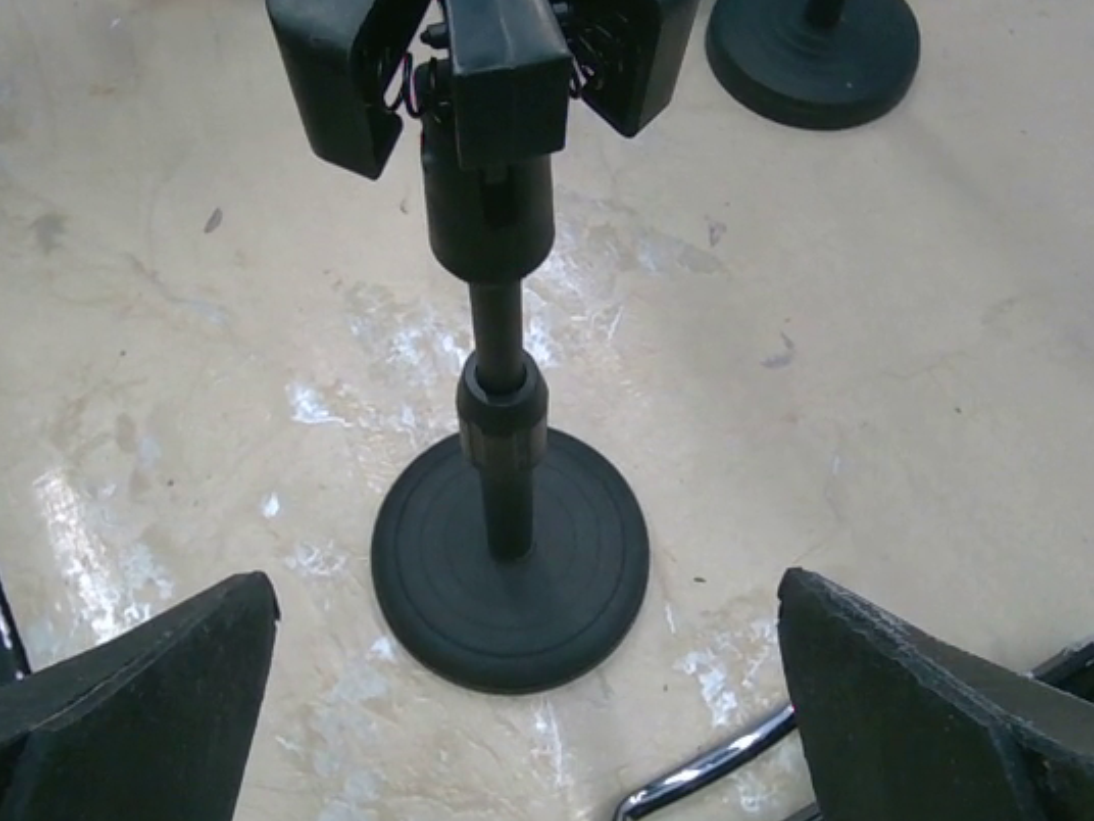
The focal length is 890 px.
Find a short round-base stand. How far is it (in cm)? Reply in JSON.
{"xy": [811, 41], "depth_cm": 44.5}
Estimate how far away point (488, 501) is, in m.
0.293
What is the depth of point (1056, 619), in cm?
35.2
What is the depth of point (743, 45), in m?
0.446
